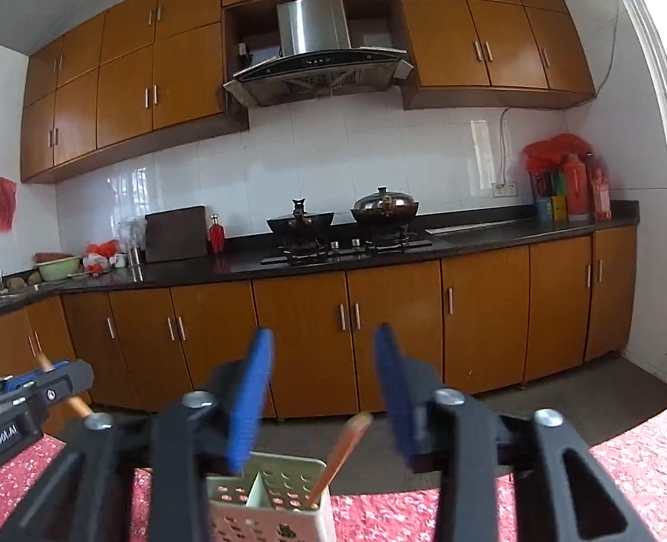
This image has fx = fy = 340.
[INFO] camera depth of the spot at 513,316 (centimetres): 129.1
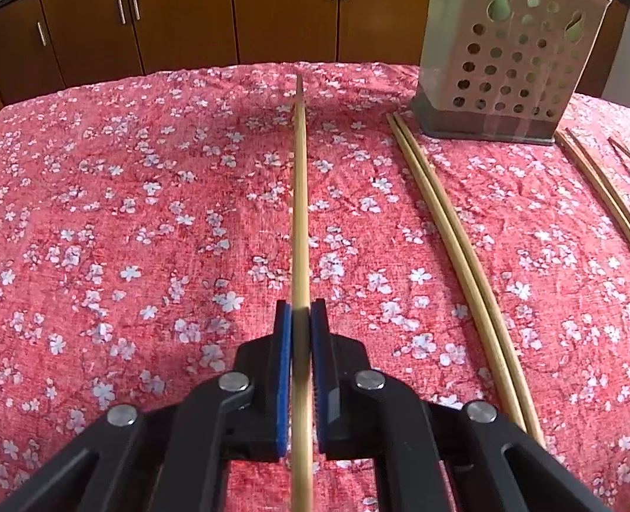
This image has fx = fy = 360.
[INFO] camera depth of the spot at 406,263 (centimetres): 17.4
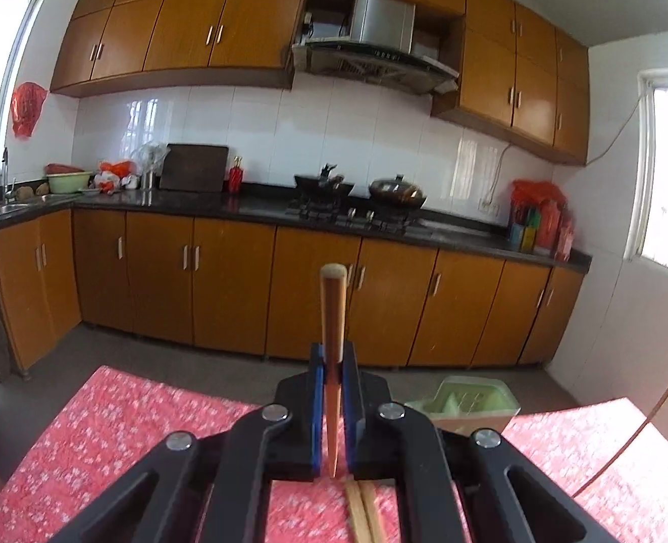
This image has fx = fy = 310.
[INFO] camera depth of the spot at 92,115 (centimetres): 146.6
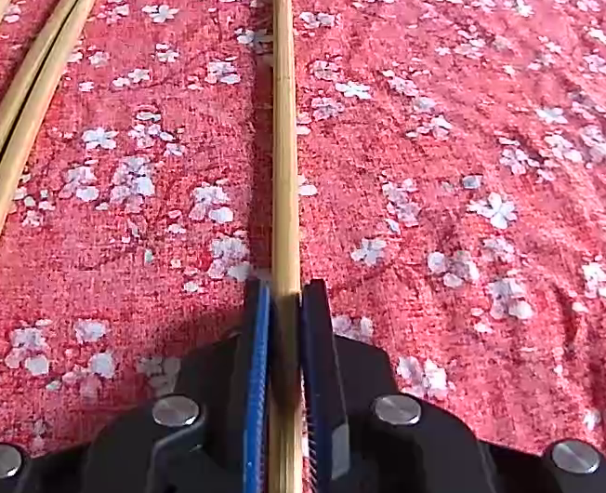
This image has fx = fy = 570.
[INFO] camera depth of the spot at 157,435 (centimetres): 7.1
